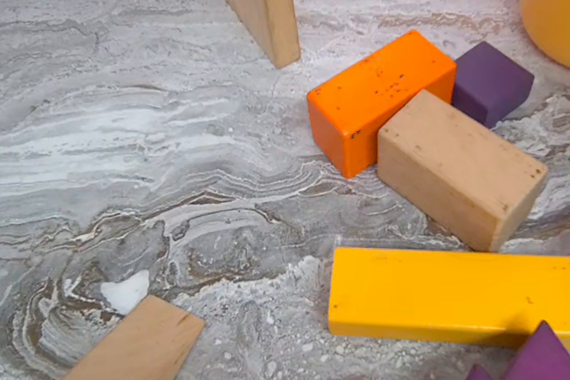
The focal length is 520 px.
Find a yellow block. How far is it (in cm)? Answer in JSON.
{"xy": [456, 297], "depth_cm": 18.4}
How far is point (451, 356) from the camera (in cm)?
19.0
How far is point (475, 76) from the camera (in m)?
0.232
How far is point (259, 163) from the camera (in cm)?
24.3
